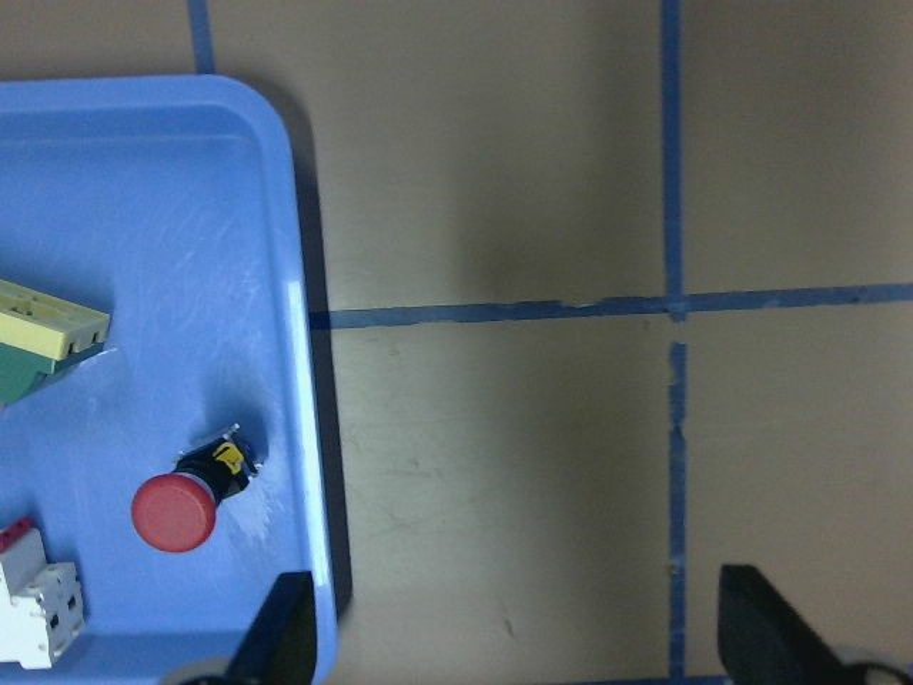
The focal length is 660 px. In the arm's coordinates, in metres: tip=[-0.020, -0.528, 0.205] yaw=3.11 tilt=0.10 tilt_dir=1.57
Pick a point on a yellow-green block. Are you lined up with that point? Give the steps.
Yellow-green block: pixel (43, 324)
Spot straight below the gripper: (481, 369)
Error right in the picture ≈ -0.212 m
Error up in the picture ≈ 0.035 m
Picture right, in the arm's axes = (cos(yaw), sin(yaw)) = (cos(3.11), sin(3.11)) = (-1.000, 0.032)
Picture up, in the arm's axes = (-sin(yaw), cos(yaw)) = (-0.032, -1.000)
Move = error right * picture right + error up * picture up = -0.212 * (-1.000, 0.032) + 0.035 * (-0.032, -1.000) = (0.211, -0.042) m
Target = tip + move = (-0.020, -0.528) + (0.211, -0.042) = (0.191, -0.570) m
Length of the move = sqrt(0.211^2 + (-0.042)^2) = 0.215 m
Lined up (within 0.02 m)? 0.215 >= 0.02, so no
